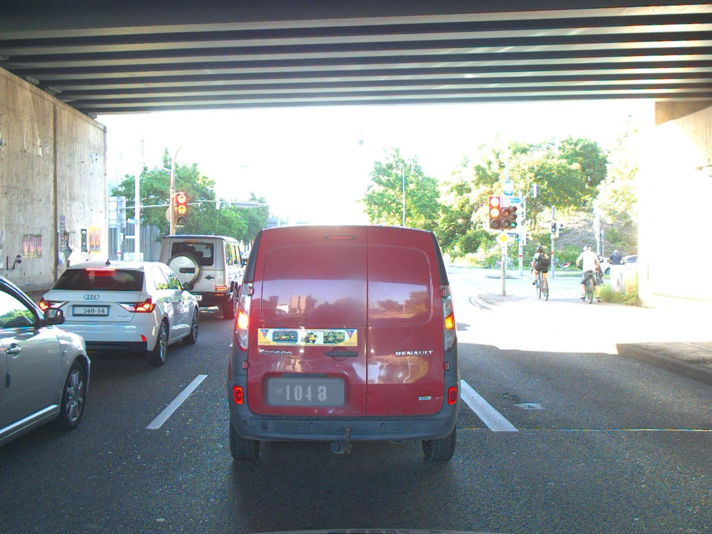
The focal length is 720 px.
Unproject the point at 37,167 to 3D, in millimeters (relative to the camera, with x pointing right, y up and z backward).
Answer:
(-6779, 2008, -15166)

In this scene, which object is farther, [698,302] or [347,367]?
[698,302]

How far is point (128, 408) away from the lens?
23.9ft

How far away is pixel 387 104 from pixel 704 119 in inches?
297

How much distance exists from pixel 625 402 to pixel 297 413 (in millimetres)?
4542

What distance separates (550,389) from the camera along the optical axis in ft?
28.9

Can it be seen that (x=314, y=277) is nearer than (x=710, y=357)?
Yes

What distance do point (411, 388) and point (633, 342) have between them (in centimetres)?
850

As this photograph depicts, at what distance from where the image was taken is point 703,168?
50.8 feet

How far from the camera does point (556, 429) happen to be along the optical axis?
264 inches

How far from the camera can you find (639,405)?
7.81 m

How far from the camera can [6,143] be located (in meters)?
13.7

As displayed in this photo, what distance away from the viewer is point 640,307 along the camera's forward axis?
1890 centimetres

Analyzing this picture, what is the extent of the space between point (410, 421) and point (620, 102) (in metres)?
15.7

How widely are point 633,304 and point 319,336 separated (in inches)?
658

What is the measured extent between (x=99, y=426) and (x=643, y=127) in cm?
1758

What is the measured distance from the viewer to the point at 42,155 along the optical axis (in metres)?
15.5

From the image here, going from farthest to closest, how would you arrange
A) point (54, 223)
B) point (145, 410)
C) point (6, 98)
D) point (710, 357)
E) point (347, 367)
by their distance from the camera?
point (54, 223), point (6, 98), point (710, 357), point (145, 410), point (347, 367)

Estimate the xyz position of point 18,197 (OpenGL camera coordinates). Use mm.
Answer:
(-6728, 1308, -14206)

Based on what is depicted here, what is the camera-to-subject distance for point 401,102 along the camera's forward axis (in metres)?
18.8

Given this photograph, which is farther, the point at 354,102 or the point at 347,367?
the point at 354,102

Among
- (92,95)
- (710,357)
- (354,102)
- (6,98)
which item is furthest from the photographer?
(354,102)

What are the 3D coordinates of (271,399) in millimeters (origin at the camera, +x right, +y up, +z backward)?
(-584, -873, -4952)
